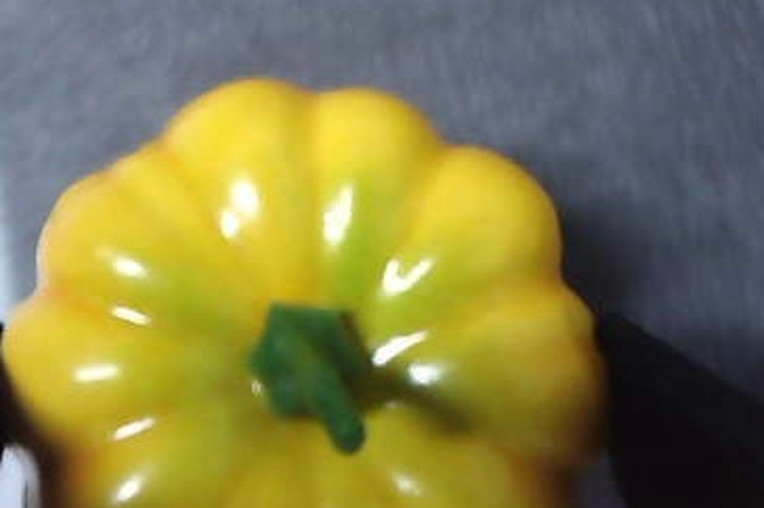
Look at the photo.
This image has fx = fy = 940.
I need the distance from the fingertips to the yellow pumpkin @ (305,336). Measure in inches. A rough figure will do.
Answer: 1 inch
